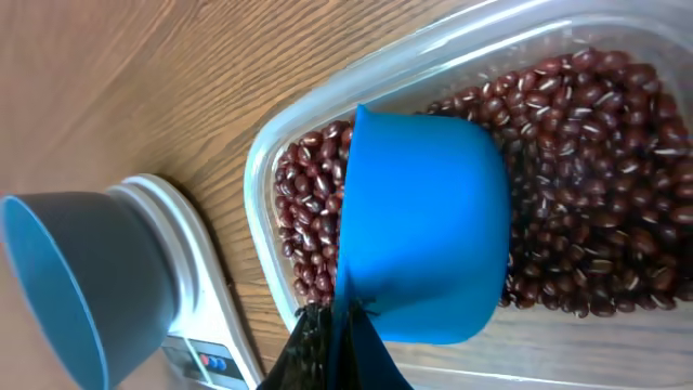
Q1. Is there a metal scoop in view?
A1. no

Q2. Point to a bowl, then give the depth in inches. Answer None if you can't see it.
A2. (88, 270), 8.6 in

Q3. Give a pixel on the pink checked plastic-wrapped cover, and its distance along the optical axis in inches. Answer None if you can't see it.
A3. None

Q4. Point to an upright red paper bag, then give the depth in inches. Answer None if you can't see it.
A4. None

Q5. Report the depth value at the surface at (495, 130). Answer in inches. Number only.
A5. 5.0

